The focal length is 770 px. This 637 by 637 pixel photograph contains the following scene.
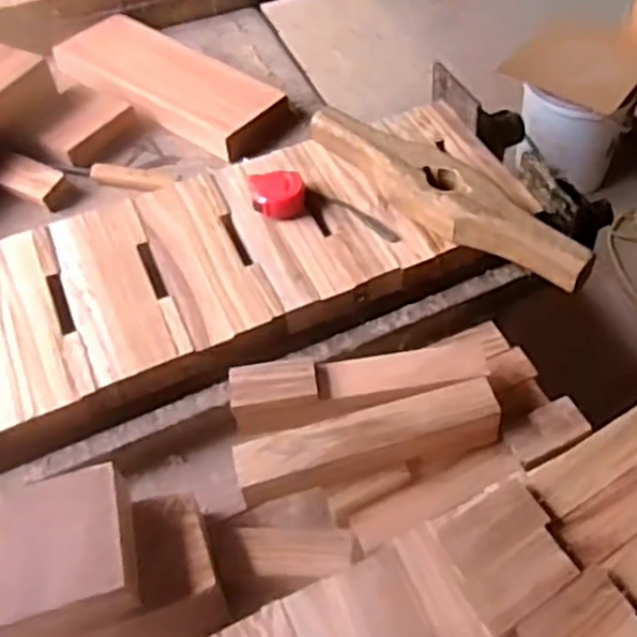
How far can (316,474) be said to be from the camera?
2.403 ft

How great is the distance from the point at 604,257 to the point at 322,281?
118.0 cm

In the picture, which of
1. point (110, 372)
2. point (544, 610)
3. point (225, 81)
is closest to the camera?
point (544, 610)

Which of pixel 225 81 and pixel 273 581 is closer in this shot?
pixel 273 581

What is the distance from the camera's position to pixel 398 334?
88.0 centimetres

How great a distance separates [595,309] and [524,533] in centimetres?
131.6

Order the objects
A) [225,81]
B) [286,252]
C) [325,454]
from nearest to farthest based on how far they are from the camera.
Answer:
[325,454] → [286,252] → [225,81]

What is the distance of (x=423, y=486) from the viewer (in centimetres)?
76.9

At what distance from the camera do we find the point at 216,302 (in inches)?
33.55

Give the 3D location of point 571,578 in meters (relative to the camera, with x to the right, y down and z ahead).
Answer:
(0.195, 0.199, 0.591)

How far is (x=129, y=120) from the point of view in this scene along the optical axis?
3.768ft

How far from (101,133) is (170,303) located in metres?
0.39

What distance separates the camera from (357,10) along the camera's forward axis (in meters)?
2.65

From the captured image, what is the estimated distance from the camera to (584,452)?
0.66 metres

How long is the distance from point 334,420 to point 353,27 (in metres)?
2.10

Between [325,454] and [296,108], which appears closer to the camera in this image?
[325,454]

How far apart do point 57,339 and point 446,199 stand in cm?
43.9

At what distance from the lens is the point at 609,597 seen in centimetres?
57.9

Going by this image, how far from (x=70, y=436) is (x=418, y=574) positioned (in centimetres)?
37.1

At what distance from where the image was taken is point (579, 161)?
1882mm

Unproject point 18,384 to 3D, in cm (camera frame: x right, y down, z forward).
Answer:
(-29.1, 6.2, 81.1)

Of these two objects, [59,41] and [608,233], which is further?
[608,233]

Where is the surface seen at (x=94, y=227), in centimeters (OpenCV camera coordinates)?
(-25.7, -10.8, 93.0)
